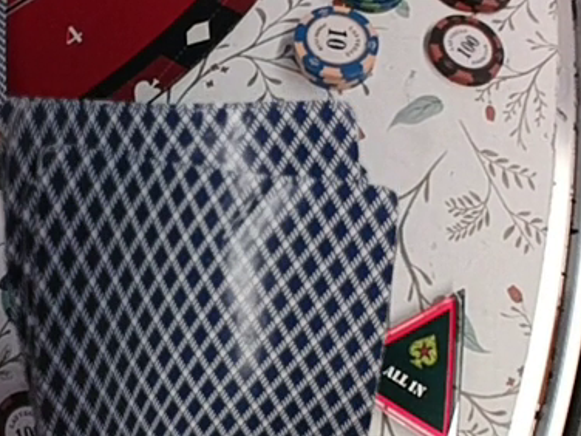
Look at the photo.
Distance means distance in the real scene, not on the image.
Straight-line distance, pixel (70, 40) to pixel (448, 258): 21.6 centimetres.
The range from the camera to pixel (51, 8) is 25.5 centimetres.
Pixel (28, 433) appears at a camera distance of 19.4 centimetres.
